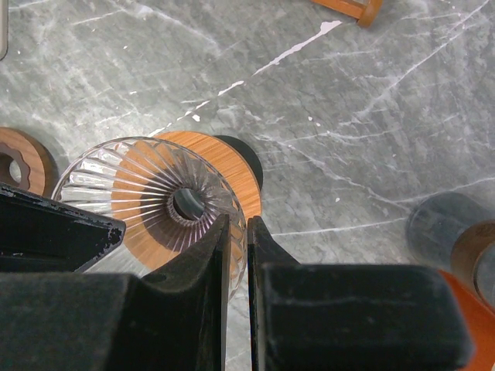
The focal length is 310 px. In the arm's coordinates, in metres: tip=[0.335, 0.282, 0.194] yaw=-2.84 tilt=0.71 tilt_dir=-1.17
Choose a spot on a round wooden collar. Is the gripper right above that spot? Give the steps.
Round wooden collar: pixel (19, 147)
Where the gripper would land: (254, 197)
Gap right in the image ≈ -0.261 m
Gap up in the image ≈ 0.022 m
Image right, in the arm's axes = (cos(yaw), sin(yaw)) = (cos(-2.84), sin(-2.84)) = (-0.955, -0.297)
Image up, in the arm's axes = (-sin(yaw), cos(yaw)) = (0.297, -0.955)
Move = gap right · image right + gap up · image up = -0.261 · (-0.955, -0.297) + 0.022 · (0.297, -0.955) = (0.256, 0.057) m
Target = tip + move = (0.335, 0.282) + (0.256, 0.057) = (0.591, 0.339) m
Distance to move = √(0.256² + 0.057²) = 0.262 m
Lined up (within 0.02 m)? 0.262 ≥ 0.02, so no
